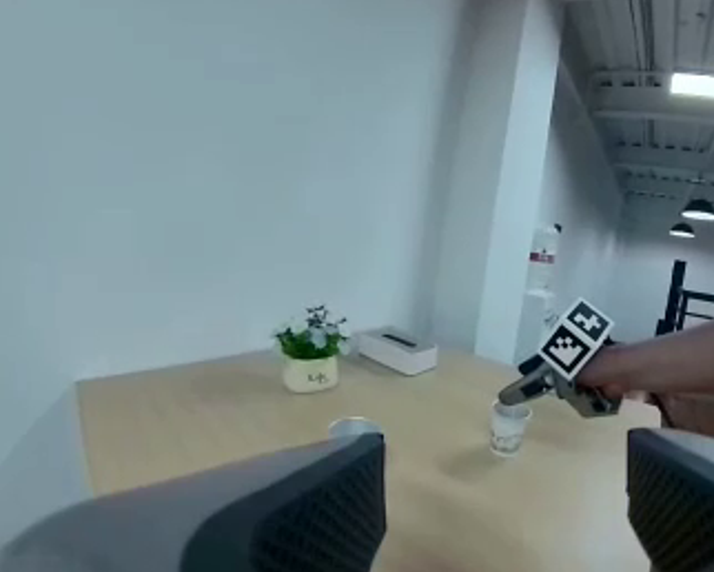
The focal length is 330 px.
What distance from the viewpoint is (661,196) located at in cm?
318.7

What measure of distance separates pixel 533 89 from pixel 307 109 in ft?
3.50

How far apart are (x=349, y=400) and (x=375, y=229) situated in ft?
2.12

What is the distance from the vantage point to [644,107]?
2129mm

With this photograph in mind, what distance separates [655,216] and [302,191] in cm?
479.0

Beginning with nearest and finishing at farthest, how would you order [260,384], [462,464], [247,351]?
[462,464], [260,384], [247,351]

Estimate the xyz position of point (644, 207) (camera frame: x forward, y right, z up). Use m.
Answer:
(3.385, 3.874, 1.098)

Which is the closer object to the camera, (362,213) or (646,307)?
(362,213)

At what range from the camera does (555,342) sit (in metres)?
0.37

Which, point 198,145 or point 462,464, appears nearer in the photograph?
point 462,464

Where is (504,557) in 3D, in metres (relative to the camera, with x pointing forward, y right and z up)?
(0.335, 0.152, -0.350)

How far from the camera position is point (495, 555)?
1.120 ft

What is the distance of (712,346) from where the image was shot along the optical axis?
23.0 centimetres

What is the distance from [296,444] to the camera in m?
0.58

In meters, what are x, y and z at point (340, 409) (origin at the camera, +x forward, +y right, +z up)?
(0.695, -0.042, -0.248)

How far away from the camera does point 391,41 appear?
1.02 metres

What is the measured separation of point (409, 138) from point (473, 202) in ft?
1.25

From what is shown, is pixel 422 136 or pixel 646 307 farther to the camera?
pixel 646 307

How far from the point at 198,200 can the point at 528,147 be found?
1.31 m

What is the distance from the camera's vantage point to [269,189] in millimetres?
934

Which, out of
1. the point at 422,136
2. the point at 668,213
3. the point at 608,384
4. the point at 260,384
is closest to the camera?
the point at 608,384

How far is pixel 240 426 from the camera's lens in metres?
0.62

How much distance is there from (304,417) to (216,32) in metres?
0.88
